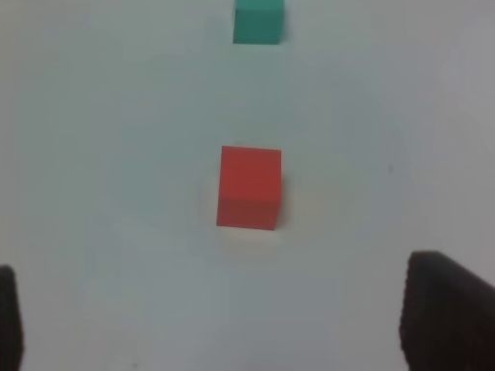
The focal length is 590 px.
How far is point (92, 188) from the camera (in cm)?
42.6
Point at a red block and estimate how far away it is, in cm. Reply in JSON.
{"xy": [249, 191], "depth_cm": 37.5}
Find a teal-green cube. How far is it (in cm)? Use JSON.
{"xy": [260, 6], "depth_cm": 49.3}
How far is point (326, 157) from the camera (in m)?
0.445
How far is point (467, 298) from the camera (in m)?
0.095
